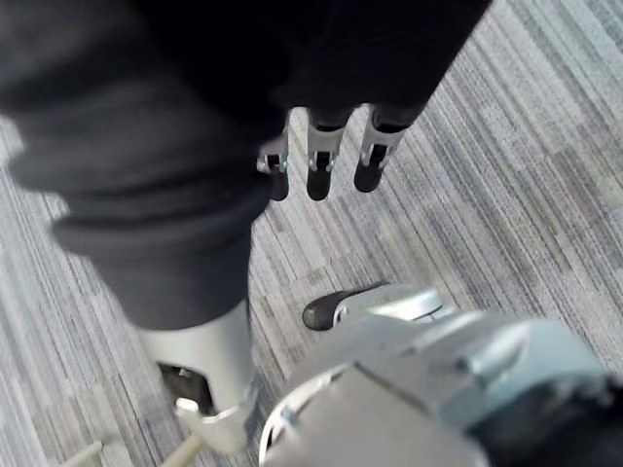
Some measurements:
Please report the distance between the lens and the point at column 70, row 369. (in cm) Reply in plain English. The photo places the point at column 70, row 369 at a depth of 67.2 cm.
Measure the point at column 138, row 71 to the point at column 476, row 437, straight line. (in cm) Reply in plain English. The distance separating the point at column 138, row 71 and the point at column 476, row 437 is roughly 13.3 cm.
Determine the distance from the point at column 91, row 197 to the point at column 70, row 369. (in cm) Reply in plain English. The actual distance between the point at column 91, row 197 and the point at column 70, row 369 is close to 83.6 cm.
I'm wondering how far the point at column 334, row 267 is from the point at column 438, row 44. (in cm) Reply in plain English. Straight-line distance, the point at column 438, row 44 to the point at column 334, row 267: 50.6 cm.
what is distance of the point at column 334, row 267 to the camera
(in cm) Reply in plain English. In this image, the depth of the point at column 334, row 267 is roughly 56.9 cm.
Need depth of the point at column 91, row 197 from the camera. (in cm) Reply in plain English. The distance from the camera to the point at column 91, row 197 comes out to 6.4 cm.
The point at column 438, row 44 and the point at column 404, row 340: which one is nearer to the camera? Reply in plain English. In the depth comparison of the point at column 438, row 44 and the point at column 404, row 340, the closer one is the point at column 438, row 44.
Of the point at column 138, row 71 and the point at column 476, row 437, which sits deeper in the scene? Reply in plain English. Ranking the point at column 138, row 71 and the point at column 476, row 437 by depth, the farther comes out as the point at column 476, row 437.
